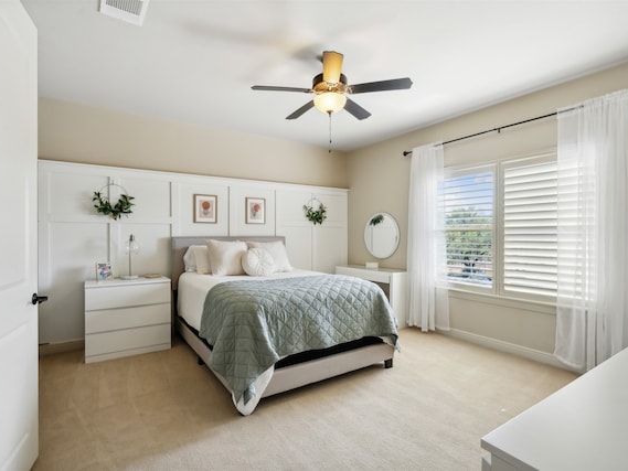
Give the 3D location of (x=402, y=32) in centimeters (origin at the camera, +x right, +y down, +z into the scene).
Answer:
(63, -145, 229)

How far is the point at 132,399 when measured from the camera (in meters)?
2.35

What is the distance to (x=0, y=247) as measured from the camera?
1311 mm

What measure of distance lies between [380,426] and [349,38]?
107 inches

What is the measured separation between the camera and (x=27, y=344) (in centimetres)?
158

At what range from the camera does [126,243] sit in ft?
11.9

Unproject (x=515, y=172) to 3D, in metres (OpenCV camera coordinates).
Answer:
(2.11, -0.66, 3.39)

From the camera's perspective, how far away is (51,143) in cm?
332

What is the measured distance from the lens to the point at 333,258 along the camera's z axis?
17.9 ft

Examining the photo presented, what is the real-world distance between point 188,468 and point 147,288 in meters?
2.10

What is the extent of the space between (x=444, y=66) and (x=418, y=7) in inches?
34.0

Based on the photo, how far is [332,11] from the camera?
2049 mm

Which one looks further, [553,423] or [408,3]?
[408,3]

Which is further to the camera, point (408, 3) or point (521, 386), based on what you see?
point (521, 386)

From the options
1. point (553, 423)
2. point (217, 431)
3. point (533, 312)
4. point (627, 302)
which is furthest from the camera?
point (533, 312)

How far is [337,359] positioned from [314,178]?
329 centimetres

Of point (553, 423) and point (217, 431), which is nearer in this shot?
point (553, 423)

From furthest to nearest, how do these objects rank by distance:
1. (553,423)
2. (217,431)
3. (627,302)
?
(627,302) > (217,431) > (553,423)

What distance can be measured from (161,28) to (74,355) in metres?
3.22

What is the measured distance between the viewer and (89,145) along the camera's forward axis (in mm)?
3521

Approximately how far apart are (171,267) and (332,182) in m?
2.97

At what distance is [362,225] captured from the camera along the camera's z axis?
5296mm

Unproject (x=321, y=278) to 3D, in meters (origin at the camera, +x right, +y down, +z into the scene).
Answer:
(0.07, 0.42, 3.11)
